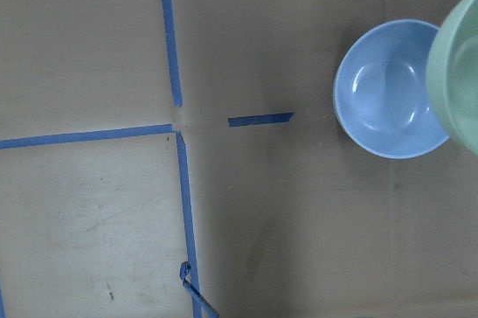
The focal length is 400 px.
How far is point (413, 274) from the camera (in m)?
0.486
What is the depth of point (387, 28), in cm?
39.2
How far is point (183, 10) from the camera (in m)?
0.441
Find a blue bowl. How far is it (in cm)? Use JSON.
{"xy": [384, 111], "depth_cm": 44.7}
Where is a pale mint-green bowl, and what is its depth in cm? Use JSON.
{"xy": [446, 90], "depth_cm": 29.6}
